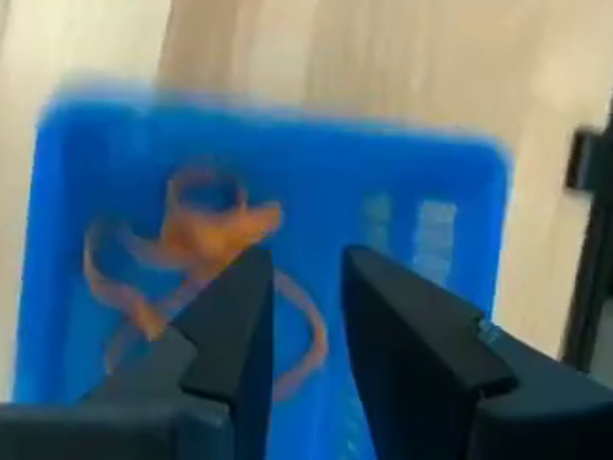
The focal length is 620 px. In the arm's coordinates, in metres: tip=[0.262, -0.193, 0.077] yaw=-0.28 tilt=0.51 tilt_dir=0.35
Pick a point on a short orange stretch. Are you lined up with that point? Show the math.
Short orange stretch: at (201, 241)
Going straight down, the gripper lands at: (177, 225)
Offset right in the picture ≈ 0.006 m
Offset up in the picture ≈ -0.004 m
Picture right, in the arm's axes = (cos(yaw), sin(yaw)) = (cos(-0.28), sin(-0.28)) = (0.961, -0.276)
Picture up, in the arm's axes = (-sin(yaw), cos(yaw)) = (0.276, 0.961)
Move = offset right * picture right + offset up * picture up = 0.006 * (0.961, -0.276) + (-0.004) * (0.276, 0.961) = (0.005, -0.005) m
Target = tip + move = (0.262, -0.193) + (0.005, -0.005) = (0.267, -0.198) m
Length of the move = sqrt(0.005^2 + (-0.005)^2) = 0.007 m
Lined up (within 0.02 m)? 0.007 < 0.02, so yes
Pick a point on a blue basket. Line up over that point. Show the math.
Blue basket: at (379, 186)
Going straight down, the gripper lands at: (177, 225)
Offset right in the picture ≈ 0.058 m
Offset up in the picture ≈ 0.011 m
Picture right, in the arm's axes = (cos(yaw), sin(yaw)) = (cos(-0.28), sin(-0.28)) = (0.961, -0.276)
Picture up, in the arm's axes = (-sin(yaw), cos(yaw)) = (0.276, 0.961)
Move = offset right * picture right + offset up * picture up = 0.058 * (0.961, -0.276) + 0.011 * (0.276, 0.961) = (0.059, -0.005) m
Target = tip + move = (0.262, -0.193) + (0.059, -0.005) = (0.321, -0.198) m
Length of the move = sqrt(0.059^2 + (-0.005)^2) = 0.059 m
Lined up before moving (within 0.02 m)? 0.059 >= 0.02, so no
